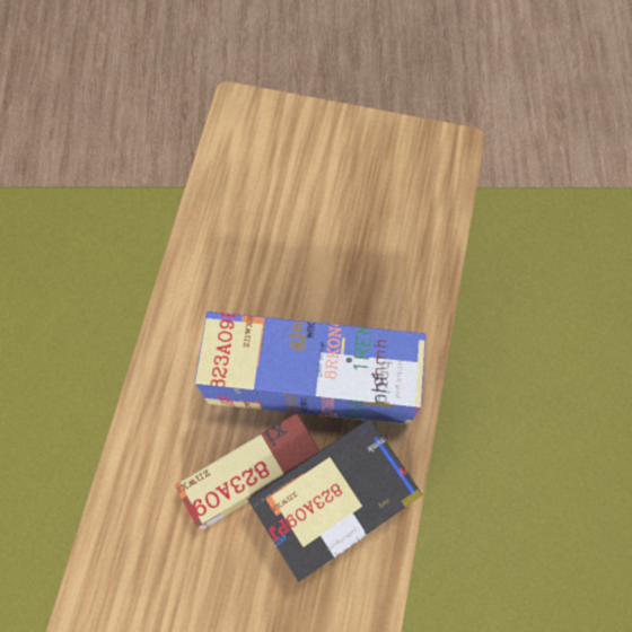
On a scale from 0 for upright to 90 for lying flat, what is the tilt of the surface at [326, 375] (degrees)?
90
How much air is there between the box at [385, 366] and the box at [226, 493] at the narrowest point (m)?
0.005
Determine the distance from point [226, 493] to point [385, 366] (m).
0.129
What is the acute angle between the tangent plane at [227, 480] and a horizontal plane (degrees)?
0
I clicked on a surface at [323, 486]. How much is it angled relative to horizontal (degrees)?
0
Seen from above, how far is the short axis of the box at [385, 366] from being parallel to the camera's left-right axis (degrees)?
84
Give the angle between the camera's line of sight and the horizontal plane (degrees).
71
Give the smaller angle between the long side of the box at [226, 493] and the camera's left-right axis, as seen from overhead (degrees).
31
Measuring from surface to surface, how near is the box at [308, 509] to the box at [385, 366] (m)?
0.007
